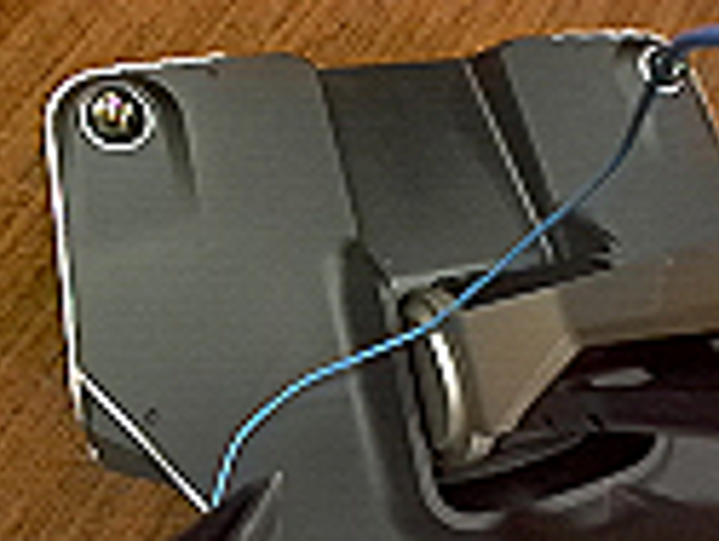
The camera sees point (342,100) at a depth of 51.3 centimeters.
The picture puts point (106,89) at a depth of 41.3 centimeters.
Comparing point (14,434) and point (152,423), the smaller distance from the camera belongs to point (152,423).
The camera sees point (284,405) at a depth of 37.6 centimeters.
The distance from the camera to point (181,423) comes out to 36.5 centimeters.
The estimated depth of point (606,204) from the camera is 51.1 centimeters.
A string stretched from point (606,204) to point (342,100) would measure 27.7 centimeters.
